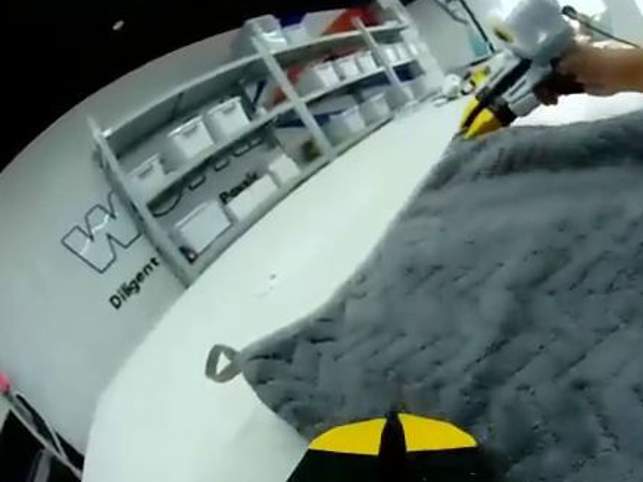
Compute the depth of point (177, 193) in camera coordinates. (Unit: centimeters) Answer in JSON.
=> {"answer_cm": 242.7}
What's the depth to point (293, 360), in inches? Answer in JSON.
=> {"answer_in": 6.8}
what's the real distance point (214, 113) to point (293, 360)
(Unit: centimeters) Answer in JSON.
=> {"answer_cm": 222.9}
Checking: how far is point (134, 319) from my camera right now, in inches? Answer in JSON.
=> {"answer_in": 81.9}
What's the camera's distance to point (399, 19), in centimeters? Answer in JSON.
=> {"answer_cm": 402.0}
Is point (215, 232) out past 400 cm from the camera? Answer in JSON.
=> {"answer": false}
